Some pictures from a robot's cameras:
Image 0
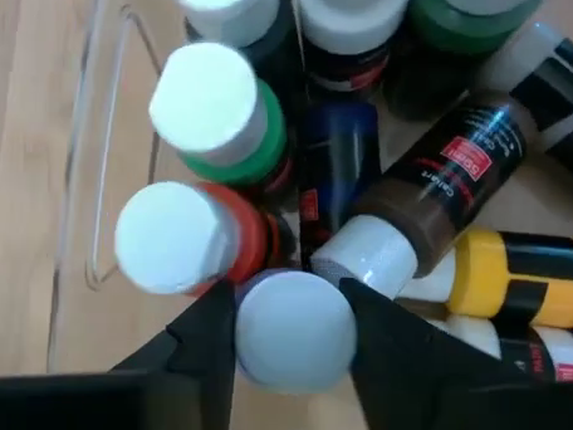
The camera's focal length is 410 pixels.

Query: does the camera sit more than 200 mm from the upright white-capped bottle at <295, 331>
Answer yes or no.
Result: No
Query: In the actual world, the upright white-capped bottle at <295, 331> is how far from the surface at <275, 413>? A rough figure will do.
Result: 119 mm
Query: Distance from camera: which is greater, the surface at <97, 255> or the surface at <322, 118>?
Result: The surface at <97, 255>
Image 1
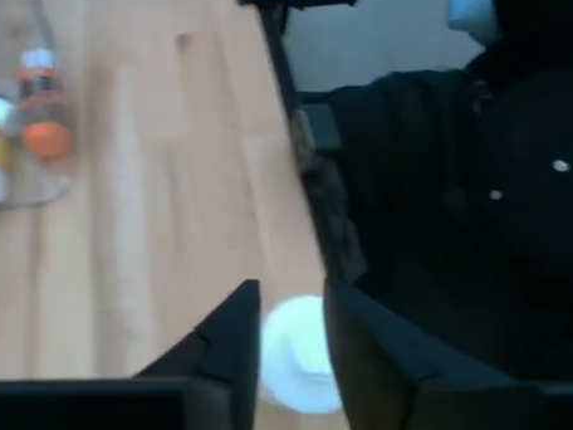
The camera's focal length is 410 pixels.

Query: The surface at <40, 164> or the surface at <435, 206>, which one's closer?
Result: The surface at <40, 164>
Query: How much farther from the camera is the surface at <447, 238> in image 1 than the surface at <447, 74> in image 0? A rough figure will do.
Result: 490 mm
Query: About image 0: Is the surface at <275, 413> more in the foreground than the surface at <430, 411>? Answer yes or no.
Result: No
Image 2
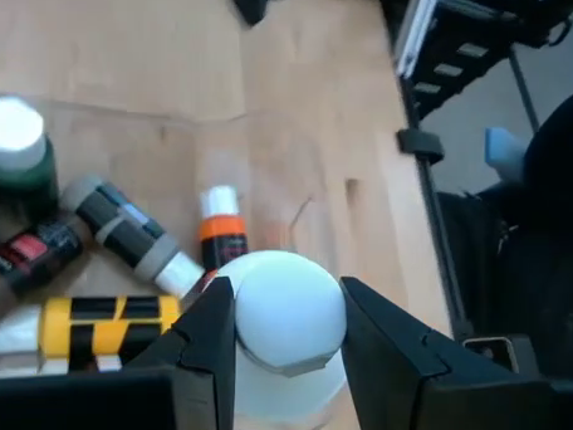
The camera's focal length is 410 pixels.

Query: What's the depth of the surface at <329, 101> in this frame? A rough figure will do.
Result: 409 mm
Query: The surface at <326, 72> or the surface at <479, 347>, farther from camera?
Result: The surface at <326, 72>
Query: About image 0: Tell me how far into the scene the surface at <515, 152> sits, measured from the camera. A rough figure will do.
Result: 142 mm
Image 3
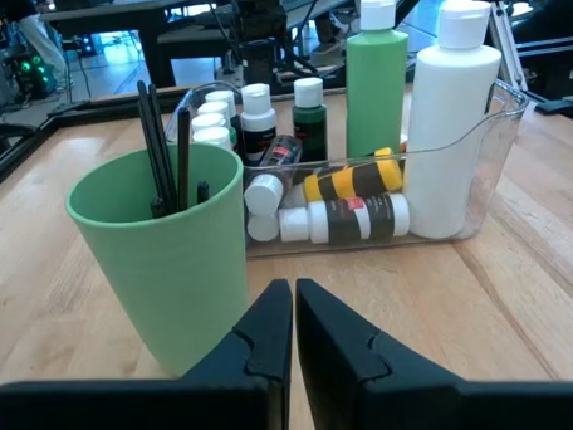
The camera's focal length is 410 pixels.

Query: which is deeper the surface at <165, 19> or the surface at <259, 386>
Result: The surface at <165, 19>
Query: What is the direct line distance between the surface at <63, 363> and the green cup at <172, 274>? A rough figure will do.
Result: 141 mm
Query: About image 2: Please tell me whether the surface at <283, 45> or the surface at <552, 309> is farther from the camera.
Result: The surface at <552, 309>
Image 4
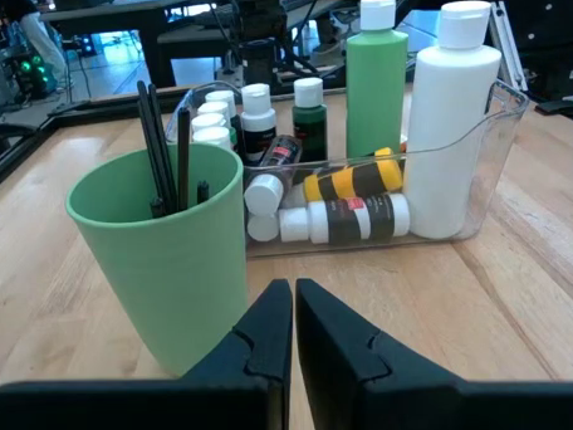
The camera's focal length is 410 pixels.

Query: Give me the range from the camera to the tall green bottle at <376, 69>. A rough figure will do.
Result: 357 mm
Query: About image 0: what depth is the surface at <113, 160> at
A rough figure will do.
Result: 199 mm
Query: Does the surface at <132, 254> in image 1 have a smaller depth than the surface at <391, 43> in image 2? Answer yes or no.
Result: Yes
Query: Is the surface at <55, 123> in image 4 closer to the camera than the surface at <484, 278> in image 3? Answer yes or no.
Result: No
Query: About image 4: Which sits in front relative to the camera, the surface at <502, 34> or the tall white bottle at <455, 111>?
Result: The tall white bottle at <455, 111>
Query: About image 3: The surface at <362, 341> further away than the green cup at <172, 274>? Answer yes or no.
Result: No
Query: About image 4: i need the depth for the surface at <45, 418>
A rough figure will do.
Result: 34 mm
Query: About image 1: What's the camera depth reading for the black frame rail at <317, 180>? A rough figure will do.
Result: 345 mm
